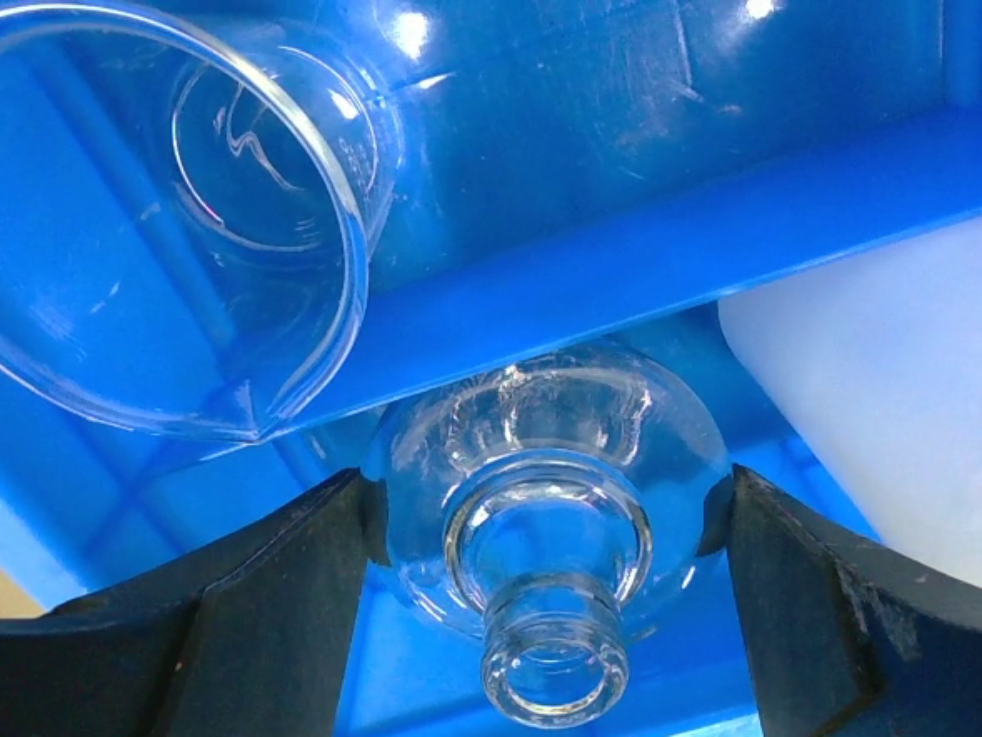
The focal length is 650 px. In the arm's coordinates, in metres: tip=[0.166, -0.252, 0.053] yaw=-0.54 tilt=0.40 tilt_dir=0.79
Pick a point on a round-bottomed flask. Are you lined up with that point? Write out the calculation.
Round-bottomed flask: pixel (551, 479)
Spot straight below the gripper: (546, 485)
Error right in the picture ~ -0.001 m
Error up in the picture ~ 0.021 m
Picture right, in the arm's axes = (cos(yaw), sin(yaw)) = (cos(-0.54), sin(-0.54)) = (0.858, -0.514)
Picture up, in the arm's axes = (-sin(yaw), cos(yaw)) = (0.514, 0.858)
Move = error right * picture right + error up * picture up = -0.001 * (0.858, -0.514) + 0.021 * (0.514, 0.858) = (0.010, 0.019) m
Target = tip + move = (0.166, -0.252) + (0.010, 0.019) = (0.176, -0.233) m
Distance to move = sqrt(0.010**2 + 0.019**2) = 0.021 m
Lined up (within 0.02 m)? 0.021 >= 0.02, so no
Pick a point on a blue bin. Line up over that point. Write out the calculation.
Blue bin: pixel (491, 279)
Spot straight below the gripper: (546, 485)
Error right in the picture ~ -0.010 m
Error up in the picture ~ 0.042 m
Picture right, in the arm's axes = (cos(yaw), sin(yaw)) = (cos(-0.54), sin(-0.54)) = (0.858, -0.514)
Picture up, in the arm's axes = (-sin(yaw), cos(yaw)) = (0.514, 0.858)
Move = error right * picture right + error up * picture up = -0.010 * (0.858, -0.514) + 0.042 * (0.514, 0.858) = (0.013, 0.041) m
Target = tip + move = (0.166, -0.252) + (0.013, 0.041) = (0.179, -0.211) m
Distance to move = sqrt(0.013**2 + 0.041**2) = 0.043 m
Lined up before the move (within 0.02 m)? 0.043 >= 0.02, so no
